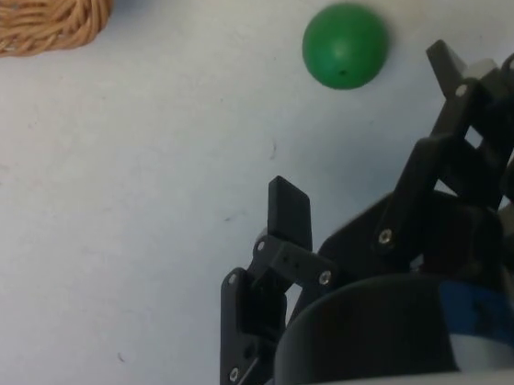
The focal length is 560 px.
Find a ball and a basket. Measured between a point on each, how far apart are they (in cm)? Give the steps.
Ball: pixel (344, 45), depth: about 27.6 cm
Basket: pixel (52, 5), depth: about 25.2 cm
Gap across the image: about 13.3 cm
Depth gap = 27.6 - 25.2 = 2.4 cm
Total distance = sqrt(gap across the image^2 + depth gap^2) = sqrt(13.3^2 + 2.4^2) = 13.5 cm
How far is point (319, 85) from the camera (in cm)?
33.3
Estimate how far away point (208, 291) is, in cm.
47.2
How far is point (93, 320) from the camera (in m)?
0.506
